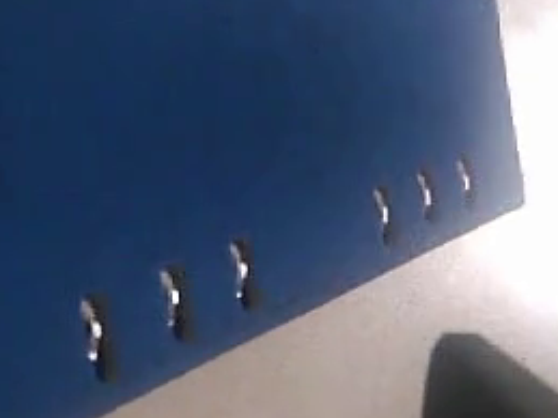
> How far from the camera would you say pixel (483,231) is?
0.322 m
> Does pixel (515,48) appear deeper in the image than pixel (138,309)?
yes
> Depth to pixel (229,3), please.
0.196 m
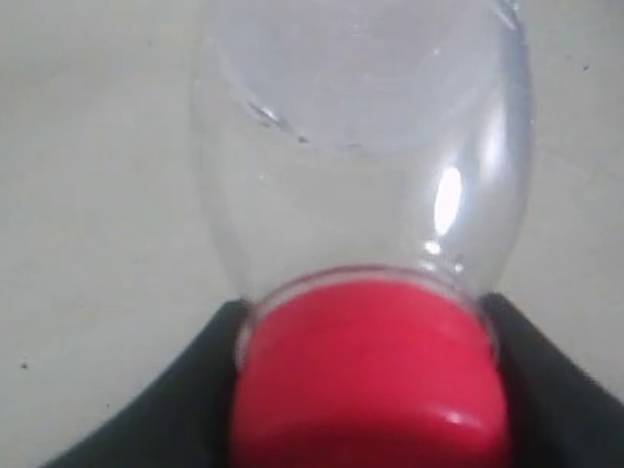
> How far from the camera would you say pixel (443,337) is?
0.092 m
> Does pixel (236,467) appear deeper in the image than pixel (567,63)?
no
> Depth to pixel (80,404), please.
0.344 m
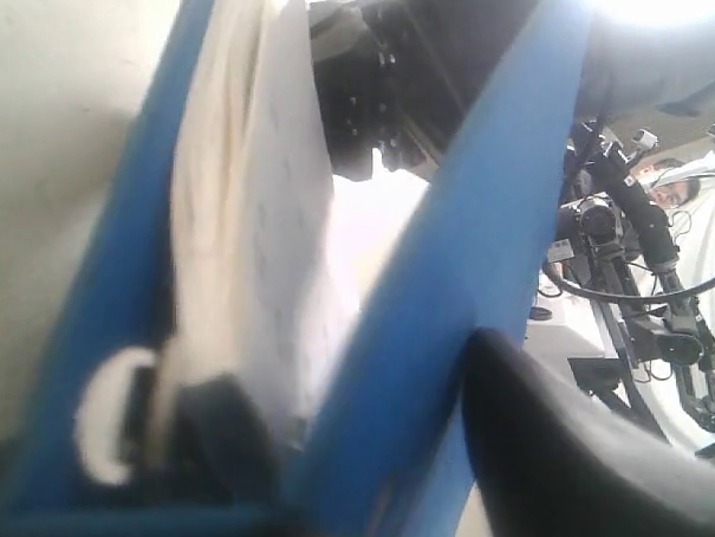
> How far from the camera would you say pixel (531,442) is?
0.080 m
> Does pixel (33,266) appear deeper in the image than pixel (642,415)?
no
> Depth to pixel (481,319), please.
0.122 m
